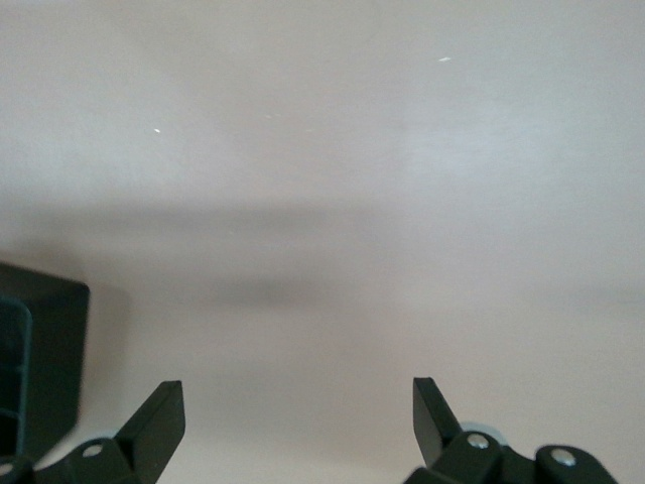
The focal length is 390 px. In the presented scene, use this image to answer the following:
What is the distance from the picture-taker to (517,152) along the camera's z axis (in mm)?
412

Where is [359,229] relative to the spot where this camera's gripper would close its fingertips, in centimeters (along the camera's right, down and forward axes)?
(5.0, -7.6, 28.5)

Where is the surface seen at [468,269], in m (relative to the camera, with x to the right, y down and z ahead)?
(0.161, 0.029, 0.438)

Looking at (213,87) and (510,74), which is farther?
(213,87)

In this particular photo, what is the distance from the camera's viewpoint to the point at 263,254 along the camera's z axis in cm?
47.0

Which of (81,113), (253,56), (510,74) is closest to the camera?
(510,74)

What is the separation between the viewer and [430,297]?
449 millimetres

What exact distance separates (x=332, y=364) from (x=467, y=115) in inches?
12.83

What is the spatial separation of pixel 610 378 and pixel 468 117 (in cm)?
33.3

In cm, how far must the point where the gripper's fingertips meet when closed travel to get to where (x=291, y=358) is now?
33.5

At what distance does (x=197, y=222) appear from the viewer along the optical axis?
47.5 cm

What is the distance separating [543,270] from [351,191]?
23.0 centimetres

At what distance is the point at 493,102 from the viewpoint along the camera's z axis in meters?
0.407

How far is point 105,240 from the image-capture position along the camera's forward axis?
497 mm

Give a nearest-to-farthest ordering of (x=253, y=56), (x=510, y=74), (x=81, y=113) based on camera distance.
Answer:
(x=510, y=74) < (x=253, y=56) < (x=81, y=113)

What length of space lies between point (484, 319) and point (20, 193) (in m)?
0.601

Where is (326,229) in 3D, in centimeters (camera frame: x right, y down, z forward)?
(0.1, -1.6, 45.4)

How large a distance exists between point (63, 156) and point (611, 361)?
69.4 cm

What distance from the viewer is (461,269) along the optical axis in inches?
17.30

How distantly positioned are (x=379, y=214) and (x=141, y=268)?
308mm

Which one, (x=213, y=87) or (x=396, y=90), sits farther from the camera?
(x=213, y=87)

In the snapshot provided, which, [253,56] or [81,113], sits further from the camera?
[81,113]

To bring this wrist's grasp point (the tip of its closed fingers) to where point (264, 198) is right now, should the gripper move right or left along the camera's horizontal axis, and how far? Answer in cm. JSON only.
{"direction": "left", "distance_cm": 6.0}

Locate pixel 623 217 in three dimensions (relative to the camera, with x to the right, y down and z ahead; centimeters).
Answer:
(31.4, -2.8, 40.7)

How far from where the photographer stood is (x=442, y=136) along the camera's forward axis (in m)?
0.420

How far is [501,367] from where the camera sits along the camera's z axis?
0.450 meters

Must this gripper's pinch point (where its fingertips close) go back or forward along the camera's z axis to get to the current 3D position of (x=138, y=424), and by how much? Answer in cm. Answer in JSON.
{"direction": "back", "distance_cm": 4.7}
